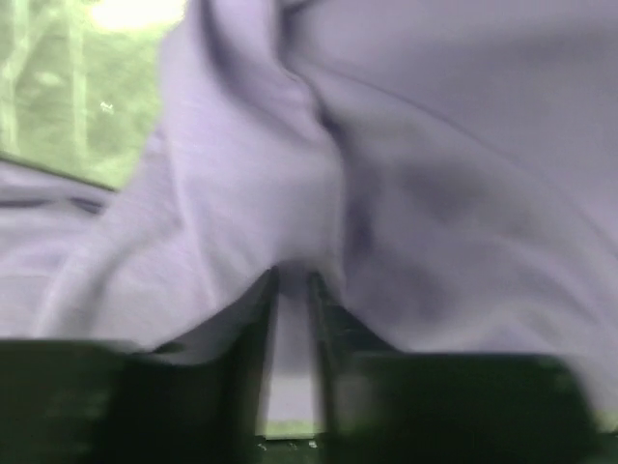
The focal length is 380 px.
- How far is the cloth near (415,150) in front of your fingers, counting only the direction they point?
- approximately 4.2 cm
- If I wanted my jaws lined up with the cloth, how far would I slide sideways?
- right by 4.9 cm
